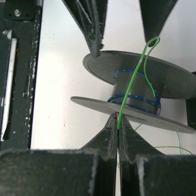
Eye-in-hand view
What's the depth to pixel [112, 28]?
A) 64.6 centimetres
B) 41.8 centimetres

B

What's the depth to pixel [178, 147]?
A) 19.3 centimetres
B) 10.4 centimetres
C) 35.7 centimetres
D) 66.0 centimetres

C

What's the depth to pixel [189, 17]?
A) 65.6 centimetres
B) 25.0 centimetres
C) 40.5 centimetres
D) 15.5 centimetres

C

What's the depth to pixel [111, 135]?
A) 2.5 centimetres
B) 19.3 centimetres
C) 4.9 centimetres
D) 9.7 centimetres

D

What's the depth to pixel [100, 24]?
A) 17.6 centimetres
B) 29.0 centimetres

A

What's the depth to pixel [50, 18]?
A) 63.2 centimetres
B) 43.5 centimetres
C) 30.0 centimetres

B

